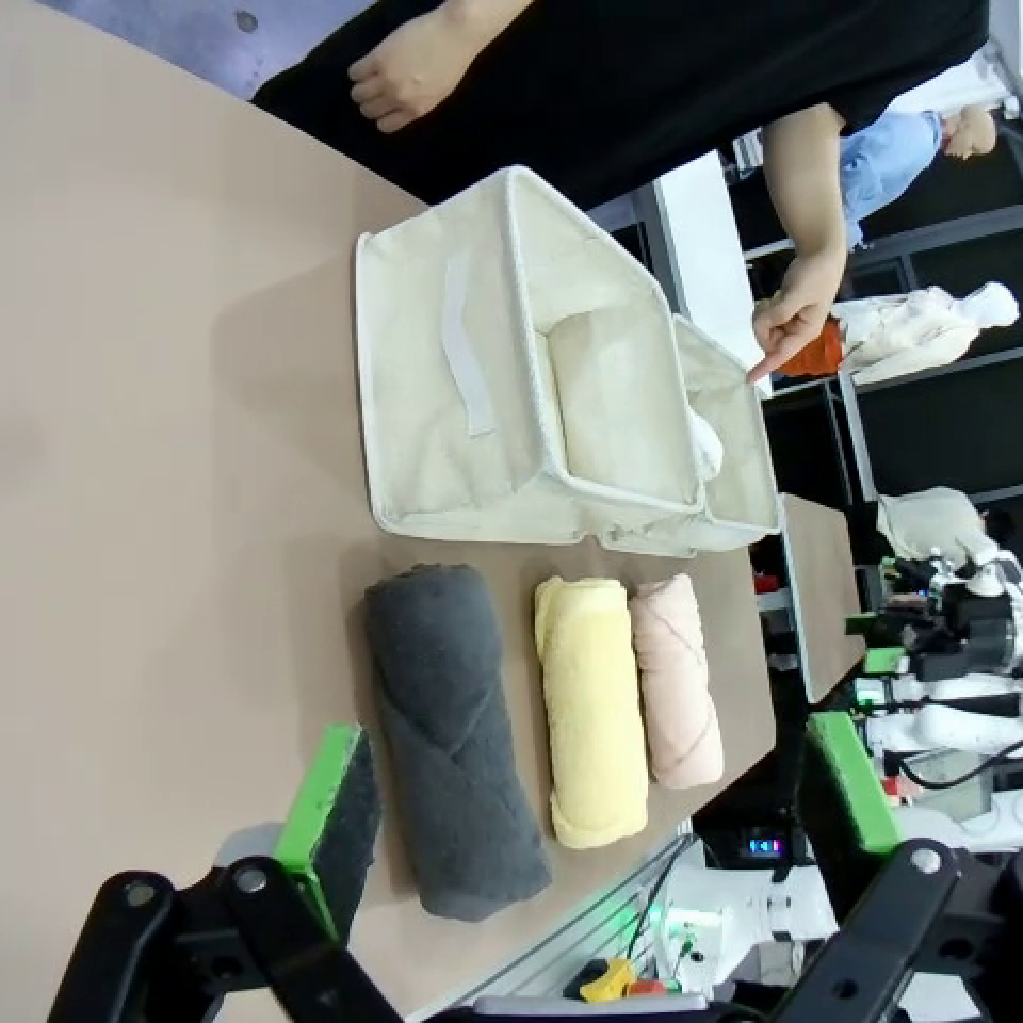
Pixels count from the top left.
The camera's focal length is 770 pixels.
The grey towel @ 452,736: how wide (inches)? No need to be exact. 3 in.
